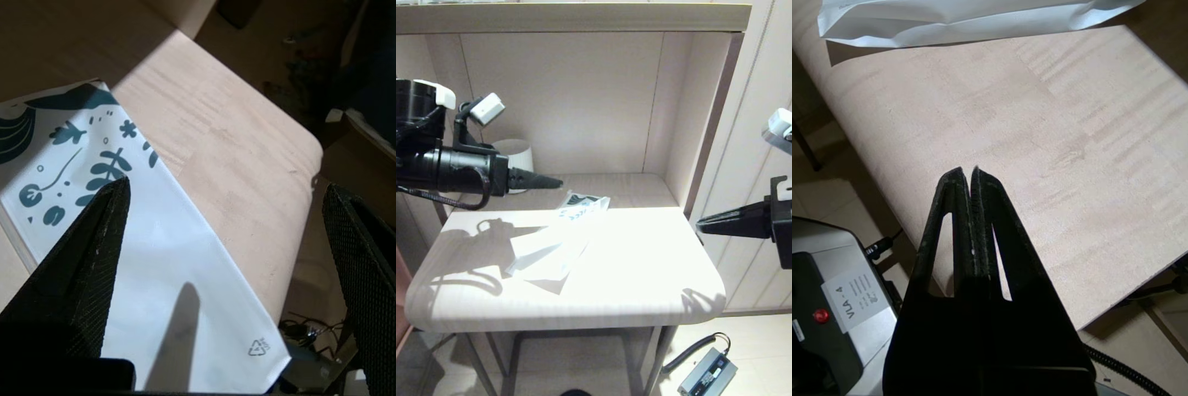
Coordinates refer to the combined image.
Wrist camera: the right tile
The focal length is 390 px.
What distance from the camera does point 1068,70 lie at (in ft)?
0.921

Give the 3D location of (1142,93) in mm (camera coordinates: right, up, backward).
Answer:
(104, 72, -279)

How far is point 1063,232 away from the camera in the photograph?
24.2 centimetres

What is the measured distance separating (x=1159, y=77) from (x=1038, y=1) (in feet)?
0.328

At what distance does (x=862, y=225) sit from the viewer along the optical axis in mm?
1034

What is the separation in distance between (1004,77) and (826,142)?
97.2 centimetres

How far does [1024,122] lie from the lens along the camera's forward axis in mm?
264

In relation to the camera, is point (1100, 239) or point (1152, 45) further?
point (1152, 45)

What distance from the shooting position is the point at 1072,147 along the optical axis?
0.857ft

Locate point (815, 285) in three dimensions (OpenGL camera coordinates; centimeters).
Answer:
(-34.0, -17.0, -71.2)

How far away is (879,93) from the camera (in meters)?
0.264

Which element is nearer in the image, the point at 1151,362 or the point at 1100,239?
the point at 1100,239

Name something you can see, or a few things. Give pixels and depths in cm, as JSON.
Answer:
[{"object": "bag", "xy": [970, 7], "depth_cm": 26.6}]

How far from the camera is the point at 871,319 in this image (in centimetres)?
70.1

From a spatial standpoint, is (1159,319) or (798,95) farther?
(798,95)

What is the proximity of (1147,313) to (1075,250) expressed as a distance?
3.002 ft

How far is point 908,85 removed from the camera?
0.876ft

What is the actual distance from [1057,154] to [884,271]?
830 mm
